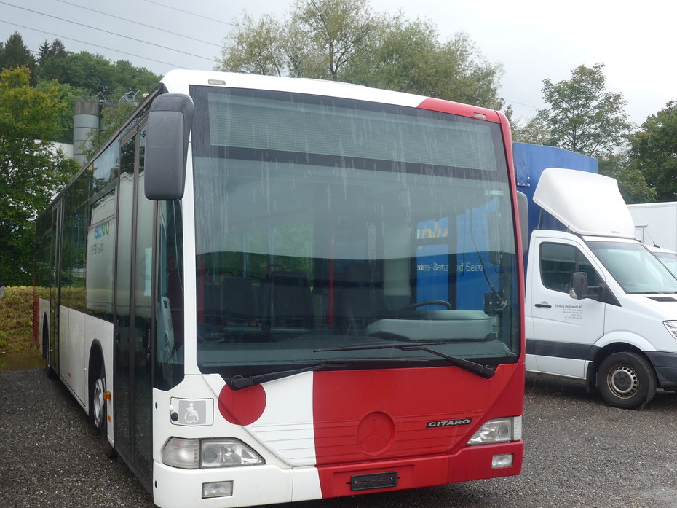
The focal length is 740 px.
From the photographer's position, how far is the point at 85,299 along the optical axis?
23.4ft

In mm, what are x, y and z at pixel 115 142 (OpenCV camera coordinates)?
(-1808, -902, 5965)

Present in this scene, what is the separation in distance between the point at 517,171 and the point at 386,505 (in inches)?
245

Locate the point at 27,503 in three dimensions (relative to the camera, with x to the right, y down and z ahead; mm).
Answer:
(-2195, 1756, 5081)

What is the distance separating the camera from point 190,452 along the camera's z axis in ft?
13.1

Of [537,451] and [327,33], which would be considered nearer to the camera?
[537,451]

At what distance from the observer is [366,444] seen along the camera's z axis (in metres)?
4.42

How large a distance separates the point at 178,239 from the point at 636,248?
7811mm

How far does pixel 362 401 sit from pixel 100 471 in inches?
109

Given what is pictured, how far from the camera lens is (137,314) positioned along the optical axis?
15.4 feet

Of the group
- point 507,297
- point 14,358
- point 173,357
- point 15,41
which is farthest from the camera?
point 15,41

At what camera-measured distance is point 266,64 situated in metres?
36.5

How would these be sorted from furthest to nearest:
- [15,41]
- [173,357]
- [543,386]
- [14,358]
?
1. [15,41]
2. [14,358]
3. [543,386]
4. [173,357]

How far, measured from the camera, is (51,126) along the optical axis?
68.9 feet

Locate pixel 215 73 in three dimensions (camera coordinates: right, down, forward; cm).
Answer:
(-72, -105, 433)

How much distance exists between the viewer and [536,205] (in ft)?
34.2

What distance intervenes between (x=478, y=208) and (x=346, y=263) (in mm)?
1086

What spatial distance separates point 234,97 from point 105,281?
2.36m

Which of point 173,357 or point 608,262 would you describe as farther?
point 608,262

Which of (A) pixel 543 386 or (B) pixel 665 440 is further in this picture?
(A) pixel 543 386

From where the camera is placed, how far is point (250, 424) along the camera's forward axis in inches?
161

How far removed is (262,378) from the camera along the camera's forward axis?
4.07m

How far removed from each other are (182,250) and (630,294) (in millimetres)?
6897
